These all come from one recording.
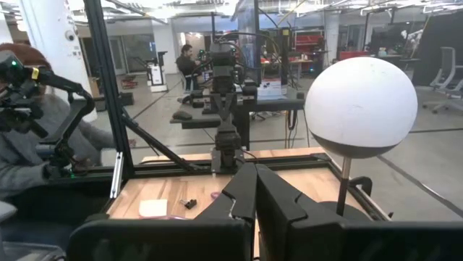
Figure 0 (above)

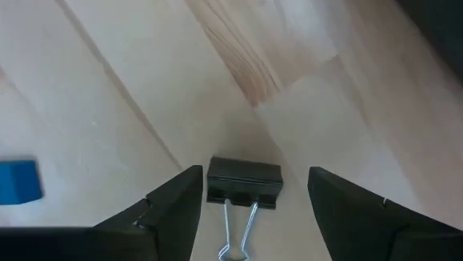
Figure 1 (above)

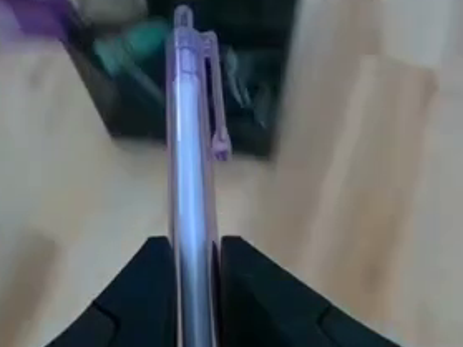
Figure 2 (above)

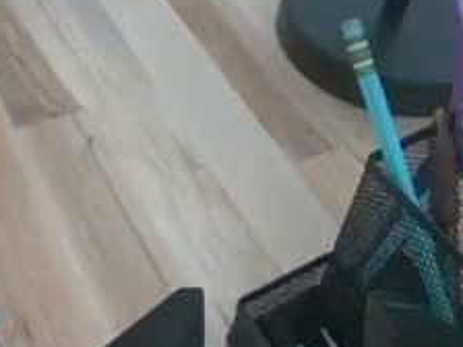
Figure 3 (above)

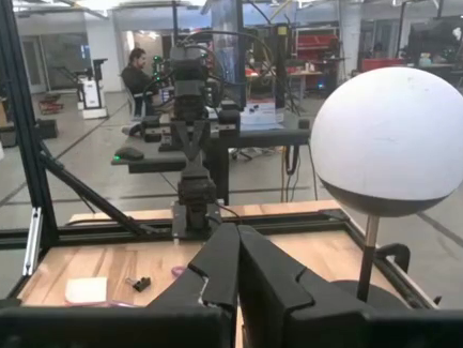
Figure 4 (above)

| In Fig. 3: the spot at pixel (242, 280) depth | 1.1 feet |
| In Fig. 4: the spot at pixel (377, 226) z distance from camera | 1.7 feet |
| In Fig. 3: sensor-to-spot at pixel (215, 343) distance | 1.0 feet |
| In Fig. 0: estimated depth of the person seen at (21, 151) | 2.7 feet |
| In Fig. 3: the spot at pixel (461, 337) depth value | 0.3 feet |
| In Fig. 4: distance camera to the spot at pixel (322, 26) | 14.1 feet |
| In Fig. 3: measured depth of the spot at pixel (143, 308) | 1.0 feet |
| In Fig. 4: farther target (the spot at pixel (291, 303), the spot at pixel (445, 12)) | the spot at pixel (445, 12) |
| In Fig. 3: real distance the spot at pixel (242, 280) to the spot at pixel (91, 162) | 0.3 feet |
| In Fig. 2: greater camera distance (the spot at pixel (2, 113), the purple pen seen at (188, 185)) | the spot at pixel (2, 113) |
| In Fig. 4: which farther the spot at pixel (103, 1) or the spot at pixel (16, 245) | the spot at pixel (103, 1) |
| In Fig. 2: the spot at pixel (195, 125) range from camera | 0.4 feet |
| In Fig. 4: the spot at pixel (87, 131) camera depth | 14.6 feet |
